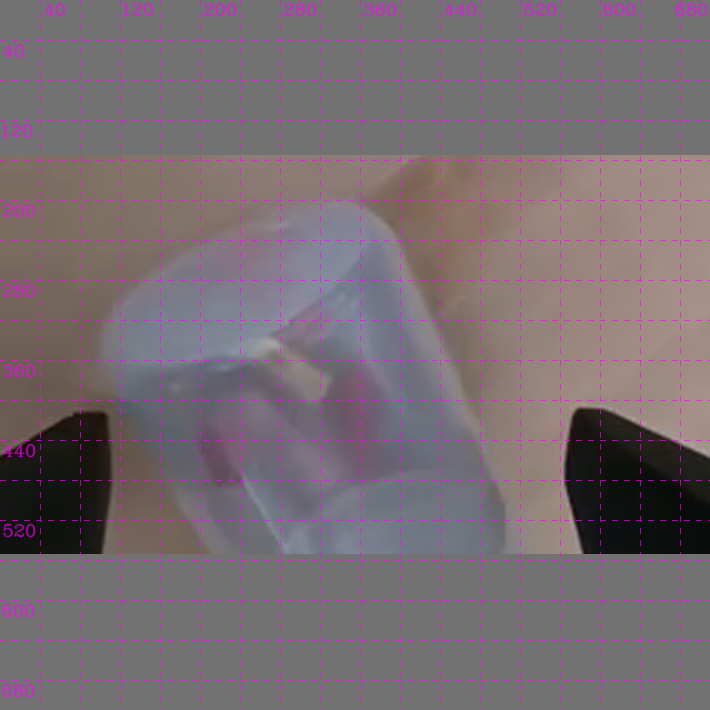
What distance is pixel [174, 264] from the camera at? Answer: Approx. 10.4 centimetres
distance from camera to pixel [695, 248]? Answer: Approx. 12.9 centimetres
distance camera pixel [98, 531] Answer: Approx. 9.6 centimetres
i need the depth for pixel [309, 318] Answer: Approx. 9.8 centimetres
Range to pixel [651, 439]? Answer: Approx. 10.0 centimetres
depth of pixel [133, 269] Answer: Approx. 10.4 centimetres
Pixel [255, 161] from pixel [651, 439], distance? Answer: Approx. 5.5 centimetres
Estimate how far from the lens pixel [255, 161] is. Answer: Approx. 10.4 centimetres
